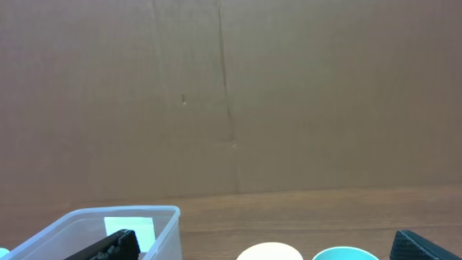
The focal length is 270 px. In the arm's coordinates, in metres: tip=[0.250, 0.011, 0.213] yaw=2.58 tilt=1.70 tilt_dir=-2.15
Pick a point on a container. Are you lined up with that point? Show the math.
Container: at (79, 229)
Spot straight below the gripper: below the picture
Error right in the picture ≈ -0.305 m
Error up in the picture ≈ 0.281 m
Picture right, in the arm's axes = (cos(yaw), sin(yaw)) = (cos(2.58), sin(2.58)) = (-0.846, 0.533)
Picture up, in the arm's axes = (-sin(yaw), cos(yaw)) = (-0.533, -0.846)
Move = error right × picture right + error up × picture up = -0.305 × (-0.846, 0.533) + 0.281 × (-0.533, -0.846) = (0.108, -0.400) m
Target = tip + move = (0.250, 0.011) + (0.108, -0.400) = (0.358, -0.389) m
Length of the move = √(0.108² + (-0.400)²) = 0.414 m
Lined up (within 0.02 m)? 0.414 ≥ 0.02, so no
